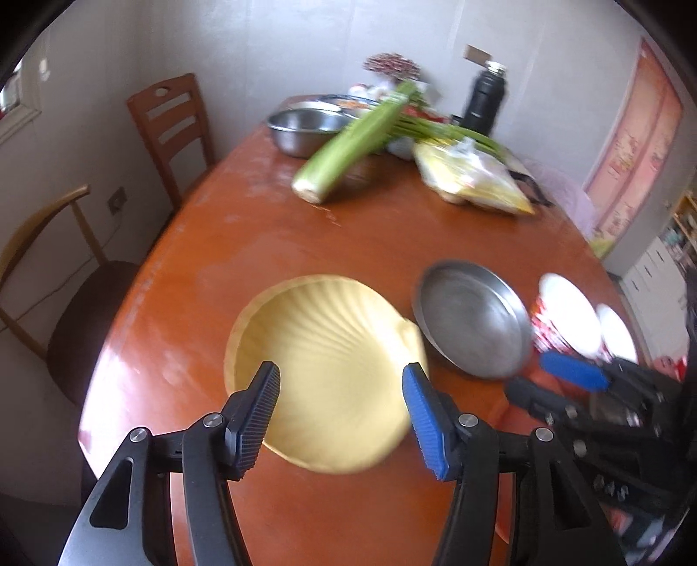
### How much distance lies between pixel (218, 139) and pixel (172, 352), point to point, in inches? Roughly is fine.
46

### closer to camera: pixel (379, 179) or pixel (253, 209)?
pixel (253, 209)

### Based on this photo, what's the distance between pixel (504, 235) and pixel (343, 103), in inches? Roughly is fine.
22

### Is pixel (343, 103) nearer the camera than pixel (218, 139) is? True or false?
True.

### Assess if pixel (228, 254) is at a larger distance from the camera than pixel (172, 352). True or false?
True.

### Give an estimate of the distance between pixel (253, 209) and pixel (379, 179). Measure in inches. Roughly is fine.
8

